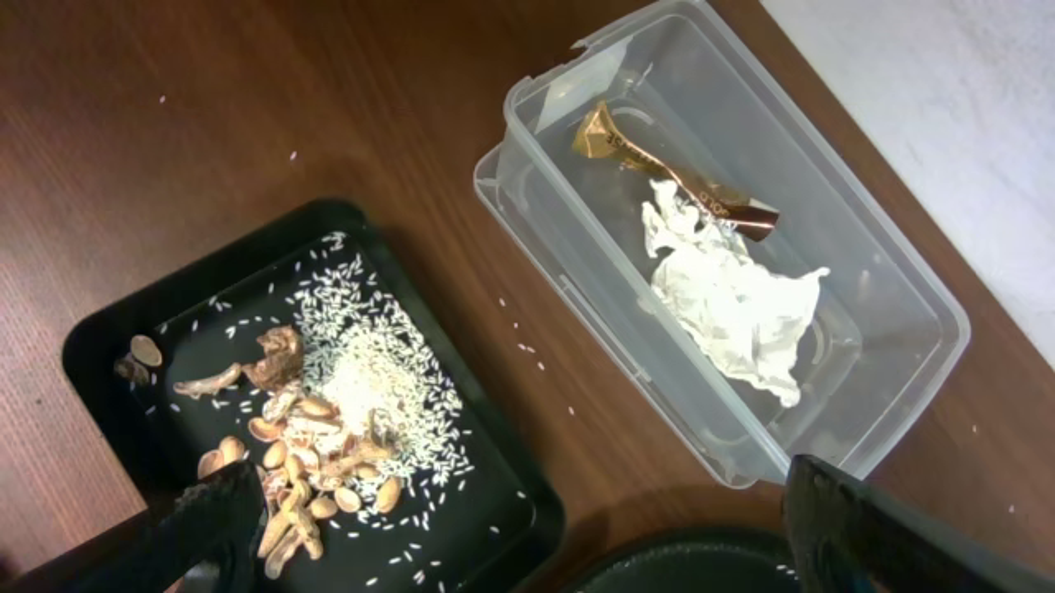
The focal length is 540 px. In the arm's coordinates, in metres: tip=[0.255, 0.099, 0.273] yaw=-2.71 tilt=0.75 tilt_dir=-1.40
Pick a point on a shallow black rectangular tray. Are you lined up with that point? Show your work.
Shallow black rectangular tray: at (251, 274)
Where the gripper would land if lowered straight down: (427, 455)
Offset right in the picture ~ -0.125 m
Offset up in the picture ~ 0.116 m
Picture right, in the arm's axes = (cos(yaw), sin(yaw)) = (cos(-2.71), sin(-2.71)) = (-0.908, -0.418)
Picture up, in the arm's axes = (-sin(yaw), cos(yaw)) = (0.418, -0.908)
Move = offset right * picture right + offset up * picture up = -0.125 * (-0.908, -0.418) + 0.116 * (0.418, -0.908) = (0.162, -0.053) m
Target = tip + move = (0.255, 0.099) + (0.162, -0.053) = (0.417, 0.046) m
Distance to move = sqrt(0.162**2 + (-0.053)**2) = 0.170 m
Lined up (within 0.02 m)? 0.170 >= 0.02, so no
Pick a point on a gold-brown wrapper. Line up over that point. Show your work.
Gold-brown wrapper: at (602, 142)
Where the gripper would land if lowered straight down: (427, 455)
Offset right in the picture ~ 0.121 m
Offset up in the picture ~ 0.241 m
Picture right, in the arm's axes = (cos(yaw), sin(yaw)) = (cos(-2.71), sin(-2.71)) = (-0.908, -0.418)
Picture up, in the arm's axes = (-sin(yaw), cos(yaw)) = (0.418, -0.908)
Move = offset right * picture right + offset up * picture up = 0.121 * (-0.908, -0.418) + 0.241 * (0.418, -0.908) = (-0.009, -0.269) m
Target = tip + move = (0.255, 0.099) + (-0.009, -0.269) = (0.246, -0.170) m
Distance to move = sqrt((-0.009)**2 + (-0.269)**2) = 0.269 m
Already lined up (within 0.02 m)? 0.269 >= 0.02, so no
